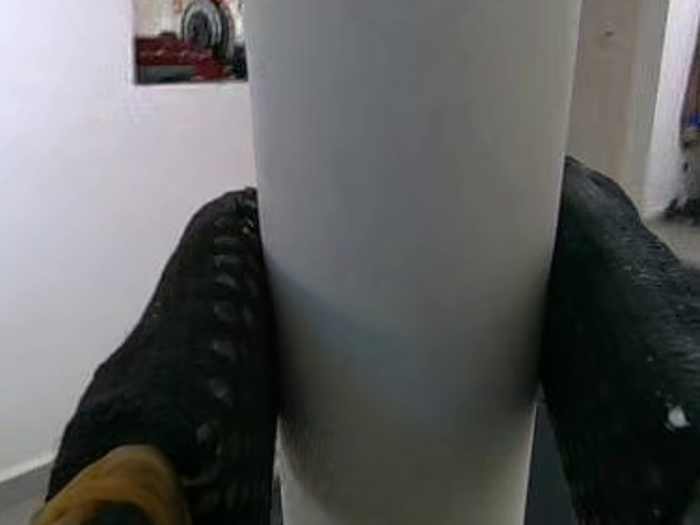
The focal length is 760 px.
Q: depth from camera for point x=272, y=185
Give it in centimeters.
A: 7.4 cm
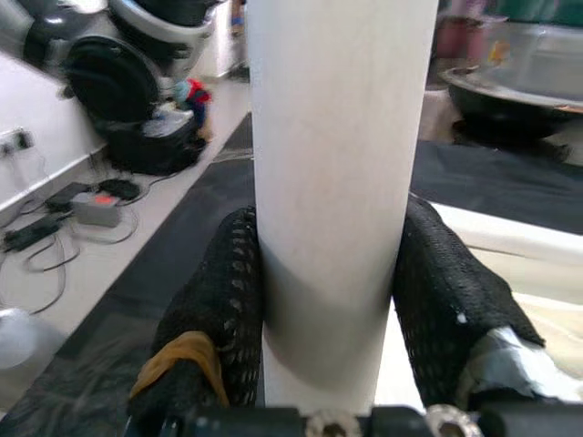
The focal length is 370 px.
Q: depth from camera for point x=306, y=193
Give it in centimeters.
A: 6.7 cm
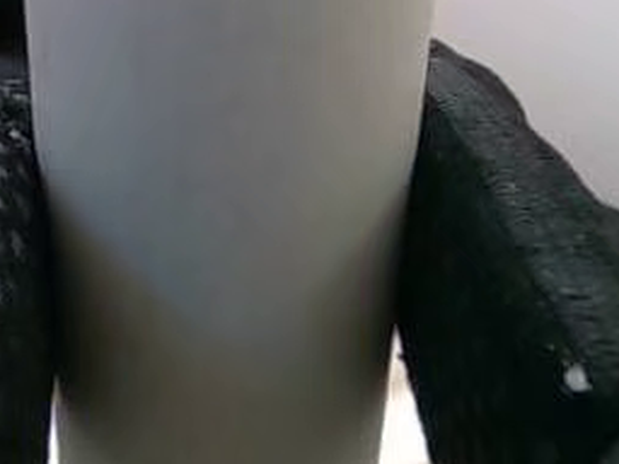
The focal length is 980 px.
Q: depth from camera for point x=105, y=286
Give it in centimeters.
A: 7.7 cm
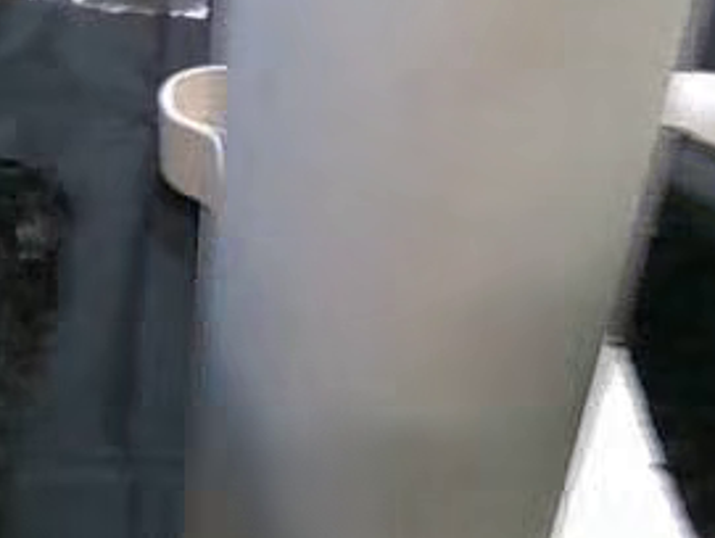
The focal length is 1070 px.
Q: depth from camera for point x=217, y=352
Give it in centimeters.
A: 8.9 cm
